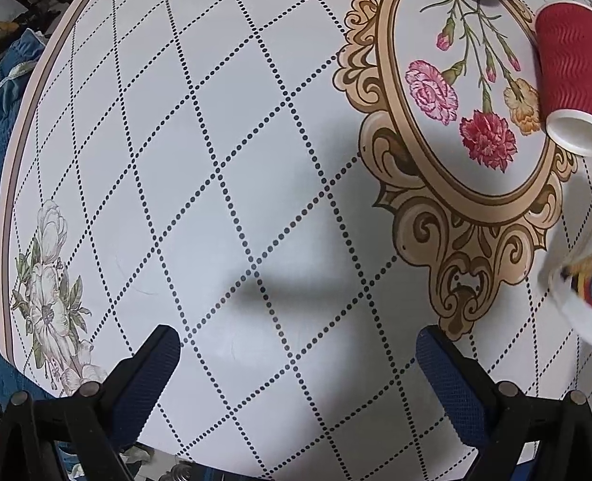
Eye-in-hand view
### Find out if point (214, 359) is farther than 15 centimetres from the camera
yes

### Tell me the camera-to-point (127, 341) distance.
Looks like 29.5 centimetres.

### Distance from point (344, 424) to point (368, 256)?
The distance is about 19.3 centimetres.

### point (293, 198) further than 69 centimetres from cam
no

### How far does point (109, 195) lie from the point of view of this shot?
About 29.5 centimetres.

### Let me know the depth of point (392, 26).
The depth is 27.0 centimetres.

